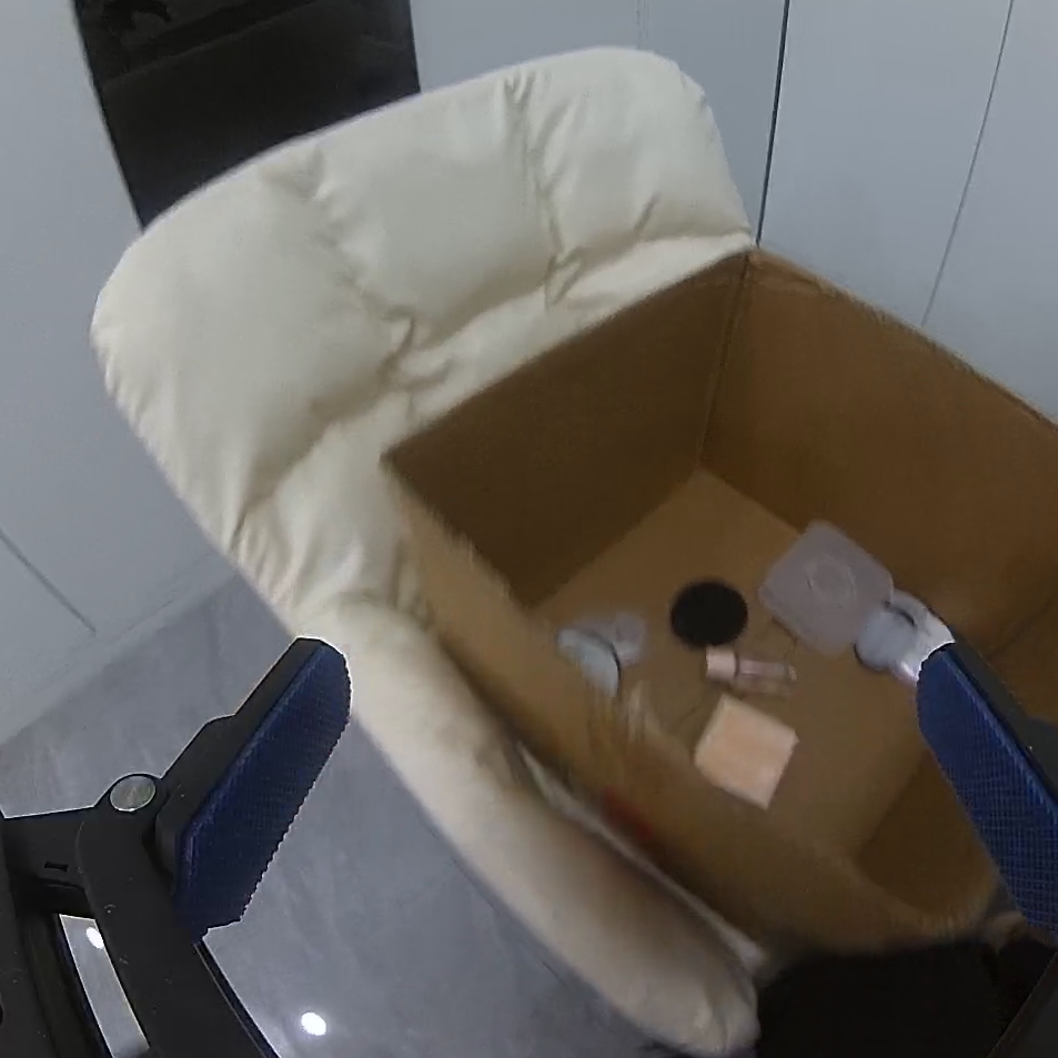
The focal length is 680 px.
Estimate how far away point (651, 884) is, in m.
0.290
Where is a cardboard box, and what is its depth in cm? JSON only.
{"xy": [663, 451], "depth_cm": 48.6}
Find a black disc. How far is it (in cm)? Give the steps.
Position in the image: (705, 612)
Opposite edges: (669, 613), (747, 613)
Size in pixels = 747 − 669 = 78 px
Real size ≈ 5.4 cm
Depth = focal length × real size / size in pixels = 680 × 5.4 / 78 = 47.1 cm
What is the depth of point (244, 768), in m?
0.070
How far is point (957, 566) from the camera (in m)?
0.416
